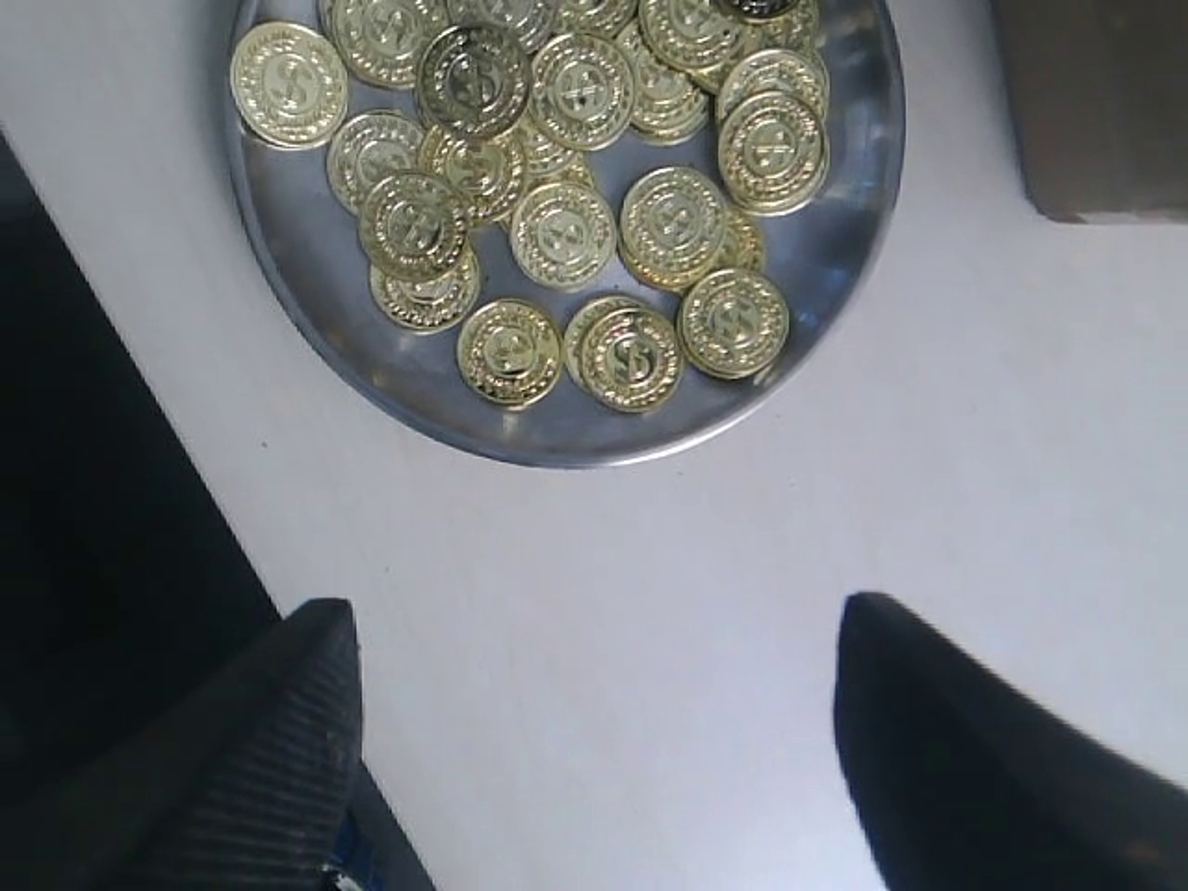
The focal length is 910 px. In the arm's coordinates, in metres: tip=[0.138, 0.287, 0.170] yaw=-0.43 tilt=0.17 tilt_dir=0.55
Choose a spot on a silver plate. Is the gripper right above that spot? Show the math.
Silver plate: pixel (559, 444)
Spot straight below the gripper: (536, 393)
Error right in the picture ≈ 0.008 m
Error up in the picture ≈ -0.016 m
Picture right, in the arm's axes = (cos(yaw), sin(yaw)) = (cos(-0.43), sin(-0.43)) = (0.909, -0.417)
Picture up, in the arm's axes = (-sin(yaw), cos(yaw)) = (0.417, 0.909)
Move = error right × picture right + error up × picture up = 0.008 × (0.909, -0.417) + (-0.016) × (0.417, 0.909) = (0.001, -0.018) m
Target = tip + move = (0.138, 0.287) + (0.001, -0.018) = (0.139, 0.269) m
Distance to move = √(0.001² + (-0.018)²) = 0.018 m
Lined up (within 0.02 m)? 0.018 < 0.02, so yes
